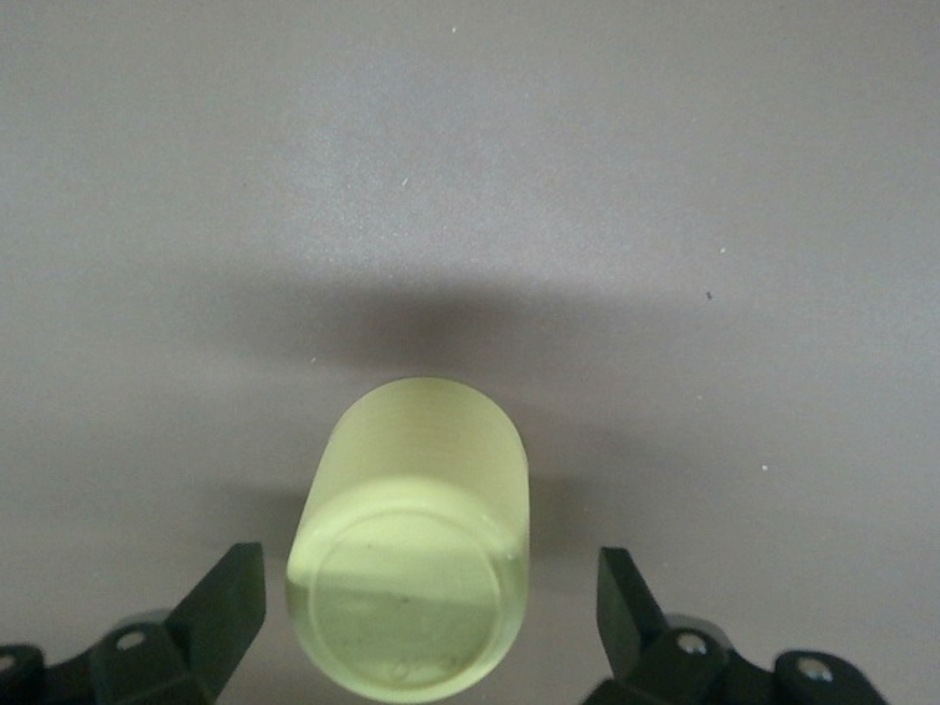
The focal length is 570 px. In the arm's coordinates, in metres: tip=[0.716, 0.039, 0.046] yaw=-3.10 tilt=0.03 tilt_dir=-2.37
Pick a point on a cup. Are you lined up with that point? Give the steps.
Cup: at (411, 536)
Where the gripper would land: (436, 561)
Offset right in the picture ≈ -0.004 m
Offset up in the picture ≈ 0.023 m
Picture right, in the arm's axes = (cos(yaw), sin(yaw)) = (cos(-3.10), sin(-3.10)) = (-0.999, -0.042)
Picture up, in the arm's axes = (-sin(yaw), cos(yaw)) = (0.042, -0.999)
Move = offset right × picture right + offset up × picture up = -0.004 × (-0.999, -0.042) + 0.023 × (0.042, -0.999) = (0.005, -0.023) m
Goal = tip + move = (0.716, 0.039) + (0.005, -0.023) = (0.721, 0.016) m
Distance to move = √(0.005² + (-0.023)²) = 0.024 m
Lined up (within 0.02 m)? 0.024 ≥ 0.02, so no
